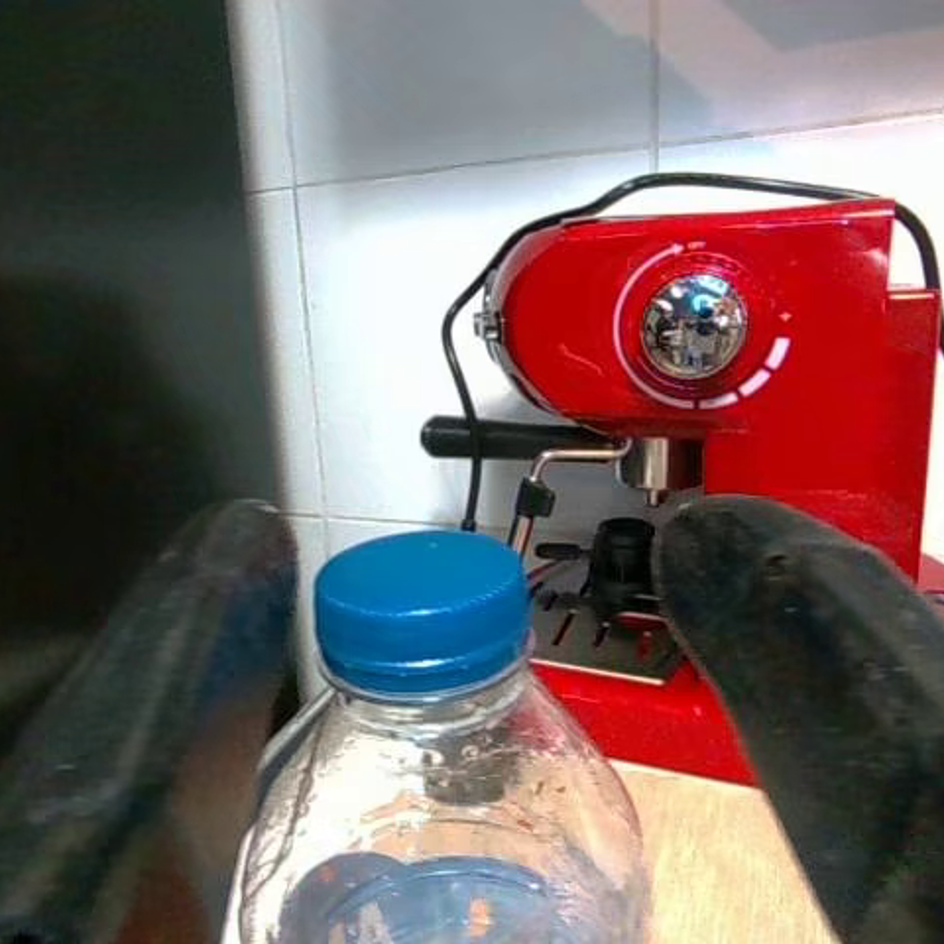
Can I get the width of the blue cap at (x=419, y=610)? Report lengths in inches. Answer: That'd be about 1.3 inches.
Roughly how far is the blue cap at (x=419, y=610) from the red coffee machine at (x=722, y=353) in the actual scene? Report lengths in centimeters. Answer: 28.2 centimeters or so.
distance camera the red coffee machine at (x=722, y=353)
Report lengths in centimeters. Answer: The red coffee machine at (x=722, y=353) sits about 35.1 centimeters away.
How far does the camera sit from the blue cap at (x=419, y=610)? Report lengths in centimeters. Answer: I'd estimate 11.3 centimeters.
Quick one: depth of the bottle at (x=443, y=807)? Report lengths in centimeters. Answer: Somewhere near 12.0 centimeters.
